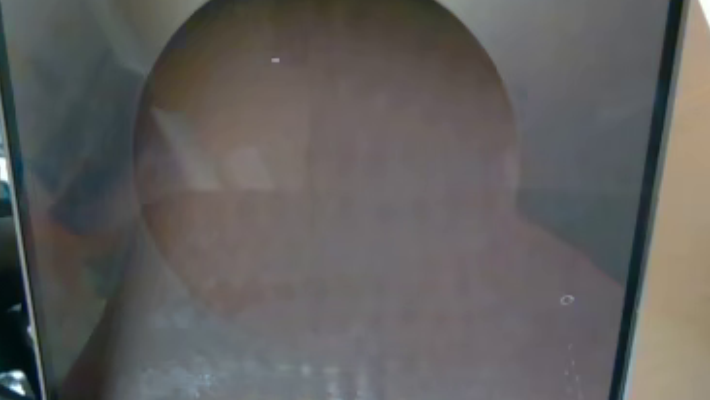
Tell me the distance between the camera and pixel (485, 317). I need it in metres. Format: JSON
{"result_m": 0.081}
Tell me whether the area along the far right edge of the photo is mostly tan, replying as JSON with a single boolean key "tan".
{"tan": true}
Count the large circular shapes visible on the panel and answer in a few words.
One large circle.
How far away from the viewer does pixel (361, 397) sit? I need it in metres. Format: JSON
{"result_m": 0.083}
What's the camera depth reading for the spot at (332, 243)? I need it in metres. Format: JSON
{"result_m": 0.079}
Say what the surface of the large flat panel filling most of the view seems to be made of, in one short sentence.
It seems to be made of glass or a glossy, glass-like plastic.
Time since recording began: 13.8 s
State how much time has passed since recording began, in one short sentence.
13.8 seconds have passed since recording began.
